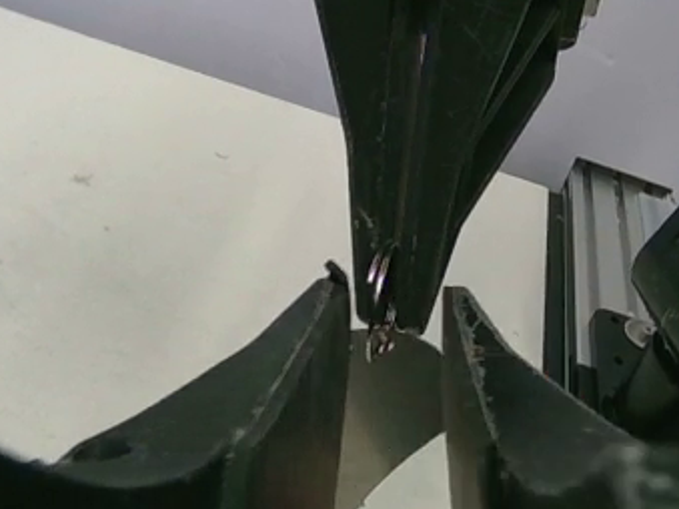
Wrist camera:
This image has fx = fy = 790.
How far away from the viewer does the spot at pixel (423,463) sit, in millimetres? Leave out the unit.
411
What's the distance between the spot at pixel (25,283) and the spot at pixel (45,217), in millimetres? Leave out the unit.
57
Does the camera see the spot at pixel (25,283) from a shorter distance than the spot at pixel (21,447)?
No.
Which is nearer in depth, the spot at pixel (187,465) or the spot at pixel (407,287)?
spot at pixel (187,465)
